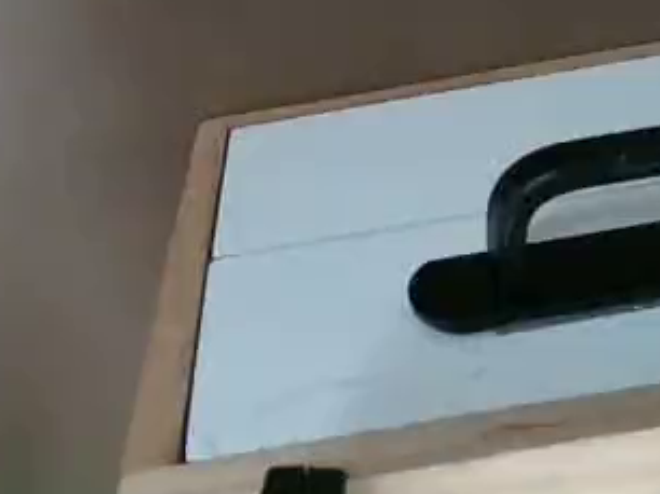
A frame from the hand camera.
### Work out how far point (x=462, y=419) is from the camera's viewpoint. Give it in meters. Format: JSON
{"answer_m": 0.159}

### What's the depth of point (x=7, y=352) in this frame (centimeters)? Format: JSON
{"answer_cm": 39.0}

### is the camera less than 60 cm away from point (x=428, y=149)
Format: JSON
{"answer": true}

